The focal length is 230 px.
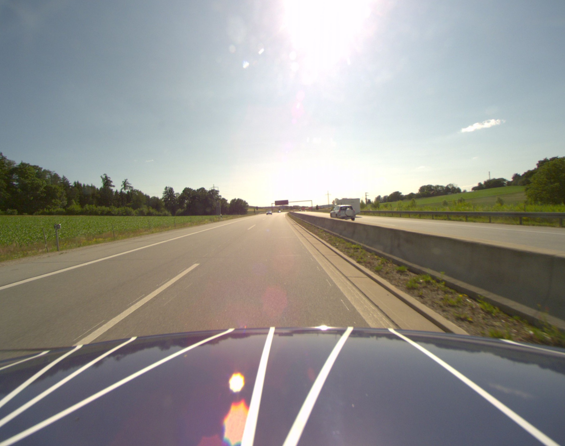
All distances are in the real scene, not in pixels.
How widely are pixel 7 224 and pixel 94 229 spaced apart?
20.9m

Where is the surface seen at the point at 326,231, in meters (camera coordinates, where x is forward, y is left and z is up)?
(14.01, -2.60, -0.47)

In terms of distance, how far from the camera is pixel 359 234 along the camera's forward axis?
349 inches

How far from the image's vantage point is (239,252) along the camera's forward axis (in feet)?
29.6

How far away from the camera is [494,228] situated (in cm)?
1404

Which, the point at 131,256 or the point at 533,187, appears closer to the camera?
the point at 131,256

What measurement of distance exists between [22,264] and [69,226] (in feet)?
152

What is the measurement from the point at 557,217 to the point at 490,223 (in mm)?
3862

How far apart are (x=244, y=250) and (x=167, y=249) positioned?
12.4 feet

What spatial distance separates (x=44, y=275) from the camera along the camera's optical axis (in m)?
6.43

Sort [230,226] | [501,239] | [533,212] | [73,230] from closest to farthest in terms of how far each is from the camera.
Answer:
[501,239] → [533,212] → [230,226] → [73,230]

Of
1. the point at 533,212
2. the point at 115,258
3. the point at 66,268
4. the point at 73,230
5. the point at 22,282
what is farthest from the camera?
the point at 73,230

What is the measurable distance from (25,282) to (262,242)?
8.15 meters

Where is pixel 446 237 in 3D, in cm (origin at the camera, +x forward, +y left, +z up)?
(1066, -723, -64)

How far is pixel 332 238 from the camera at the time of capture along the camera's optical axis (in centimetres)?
1194

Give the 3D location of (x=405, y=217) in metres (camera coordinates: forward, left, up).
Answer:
(28.15, -14.48, 0.72)

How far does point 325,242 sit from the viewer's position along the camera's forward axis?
1110 centimetres

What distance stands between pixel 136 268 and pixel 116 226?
4495cm

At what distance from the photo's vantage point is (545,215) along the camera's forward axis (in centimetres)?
1353

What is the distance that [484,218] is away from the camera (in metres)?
19.5

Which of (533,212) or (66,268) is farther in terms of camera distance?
(533,212)

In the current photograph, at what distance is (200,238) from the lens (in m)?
14.1

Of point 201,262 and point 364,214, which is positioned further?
point 364,214
